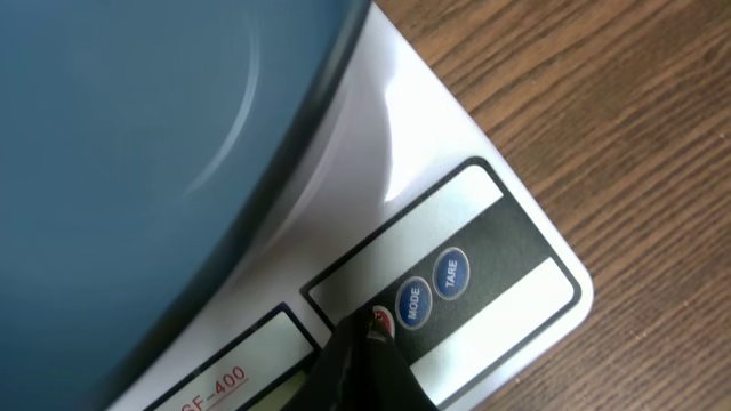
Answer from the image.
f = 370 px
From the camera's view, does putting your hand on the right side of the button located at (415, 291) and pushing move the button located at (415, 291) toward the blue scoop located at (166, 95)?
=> Yes
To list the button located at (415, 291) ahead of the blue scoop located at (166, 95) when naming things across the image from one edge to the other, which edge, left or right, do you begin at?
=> Right
